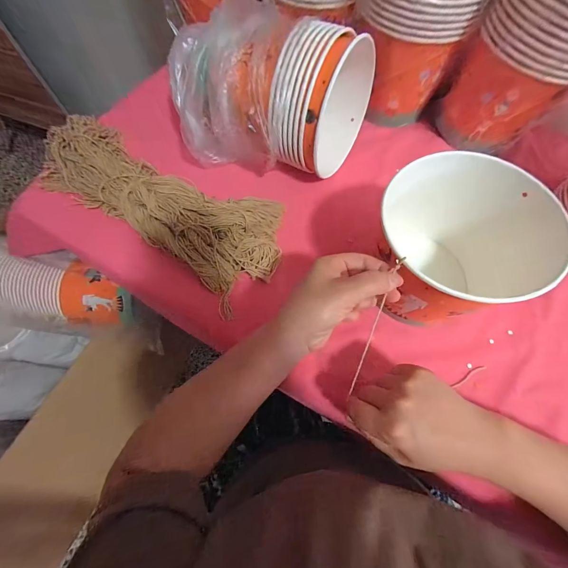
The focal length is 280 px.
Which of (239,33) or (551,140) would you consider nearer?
(239,33)

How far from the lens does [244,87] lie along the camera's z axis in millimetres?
343

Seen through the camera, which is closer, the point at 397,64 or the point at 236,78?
the point at 236,78

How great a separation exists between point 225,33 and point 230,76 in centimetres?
4.9

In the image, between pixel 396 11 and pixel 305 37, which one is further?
pixel 396 11

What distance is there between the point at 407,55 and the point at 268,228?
31.9 cm

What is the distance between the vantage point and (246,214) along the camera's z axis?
0.37m

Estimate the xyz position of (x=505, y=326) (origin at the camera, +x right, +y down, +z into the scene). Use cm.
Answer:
(27.5, 5.2, 34.8)

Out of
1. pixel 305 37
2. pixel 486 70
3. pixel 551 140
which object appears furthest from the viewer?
pixel 551 140

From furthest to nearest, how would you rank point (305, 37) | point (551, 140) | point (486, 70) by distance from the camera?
point (551, 140) → point (486, 70) → point (305, 37)

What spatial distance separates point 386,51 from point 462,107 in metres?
0.14

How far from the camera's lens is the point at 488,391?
317mm

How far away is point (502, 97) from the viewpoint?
1.251 feet

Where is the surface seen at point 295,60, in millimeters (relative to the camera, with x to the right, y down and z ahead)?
(13, -255, 319)

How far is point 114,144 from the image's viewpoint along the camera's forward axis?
1.526 feet

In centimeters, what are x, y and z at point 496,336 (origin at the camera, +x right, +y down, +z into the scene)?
(26.2, 6.5, 34.5)

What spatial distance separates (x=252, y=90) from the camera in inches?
13.34

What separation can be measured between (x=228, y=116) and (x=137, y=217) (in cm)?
17.9

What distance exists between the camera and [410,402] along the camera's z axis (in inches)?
8.83

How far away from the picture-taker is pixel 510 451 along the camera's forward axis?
0.716 ft

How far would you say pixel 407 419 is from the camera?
0.22m

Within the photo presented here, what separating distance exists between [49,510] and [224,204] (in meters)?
0.89

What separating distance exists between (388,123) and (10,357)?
1.00 metres
